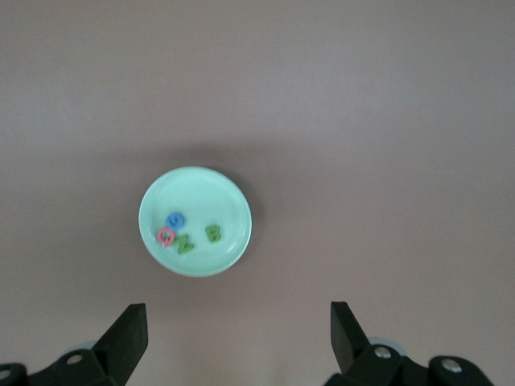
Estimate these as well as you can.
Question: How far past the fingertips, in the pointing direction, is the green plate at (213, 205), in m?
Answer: 0.398

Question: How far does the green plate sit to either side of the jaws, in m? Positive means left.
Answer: 0.067

